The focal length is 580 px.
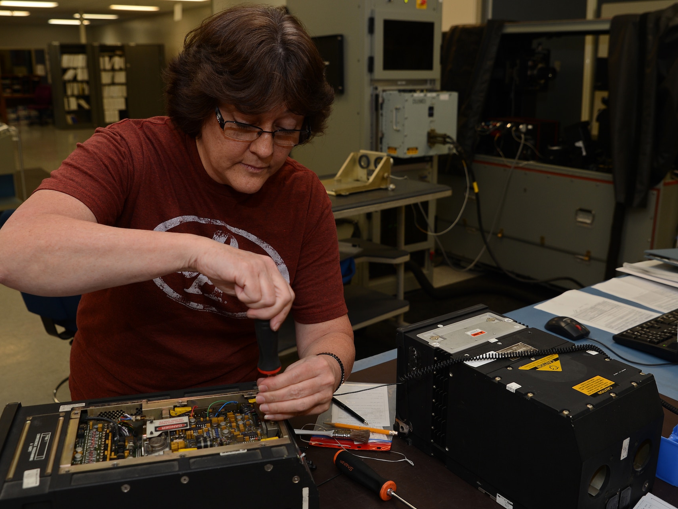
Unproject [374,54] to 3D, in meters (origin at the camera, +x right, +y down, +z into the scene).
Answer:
(0.20, -1.14, 3.27)

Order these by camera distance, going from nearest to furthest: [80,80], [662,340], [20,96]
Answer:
1. [662,340]
2. [80,80]
3. [20,96]

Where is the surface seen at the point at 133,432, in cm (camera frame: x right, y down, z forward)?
(-29, 25, 84)

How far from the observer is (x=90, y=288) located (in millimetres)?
828

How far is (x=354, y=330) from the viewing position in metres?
3.05

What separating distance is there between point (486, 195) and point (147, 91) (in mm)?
6610

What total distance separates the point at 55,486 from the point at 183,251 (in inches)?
12.7

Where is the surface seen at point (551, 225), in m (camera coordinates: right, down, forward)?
(1.34, -0.18, 3.58)

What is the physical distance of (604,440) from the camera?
2.53 ft

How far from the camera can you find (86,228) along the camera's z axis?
82 centimetres

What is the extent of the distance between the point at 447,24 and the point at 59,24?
10180mm

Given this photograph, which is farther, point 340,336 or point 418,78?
point 418,78

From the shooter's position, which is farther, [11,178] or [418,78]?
[11,178]

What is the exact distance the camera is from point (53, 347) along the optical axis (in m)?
3.25

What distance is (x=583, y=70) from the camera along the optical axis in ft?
13.2

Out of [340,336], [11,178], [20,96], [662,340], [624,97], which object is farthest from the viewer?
[20,96]

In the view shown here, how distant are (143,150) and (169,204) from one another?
110 millimetres

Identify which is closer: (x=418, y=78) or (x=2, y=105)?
(x=418, y=78)

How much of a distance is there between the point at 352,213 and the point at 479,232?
67.9 inches

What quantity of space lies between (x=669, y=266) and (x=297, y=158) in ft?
8.26

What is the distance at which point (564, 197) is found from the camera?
3472 mm

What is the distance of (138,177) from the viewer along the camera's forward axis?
106 centimetres

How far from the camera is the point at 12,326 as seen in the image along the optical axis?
352cm
